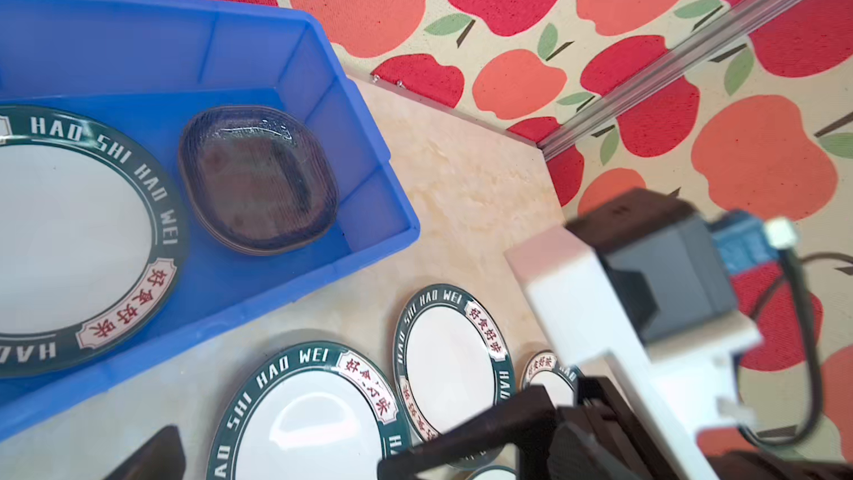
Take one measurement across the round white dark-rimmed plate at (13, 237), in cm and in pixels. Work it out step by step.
Real size ≈ 17.6 cm
Opposite edges: (11, 106), (11, 376)
Size in pixels = 376 − 106 = 270 px
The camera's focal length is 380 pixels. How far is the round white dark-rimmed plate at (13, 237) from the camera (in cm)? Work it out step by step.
Distance from the camera = focal length × real size ÷ size in pixels = 380 × 17.6 ÷ 270 = 24.8 cm
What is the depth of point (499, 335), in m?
0.478
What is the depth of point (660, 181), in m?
0.667
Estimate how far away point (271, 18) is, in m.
0.356
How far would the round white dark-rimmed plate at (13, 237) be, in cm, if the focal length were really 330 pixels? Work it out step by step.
Distance from the camera = focal length × real size ÷ size in pixels = 330 × 17.6 ÷ 270 = 21.5 cm
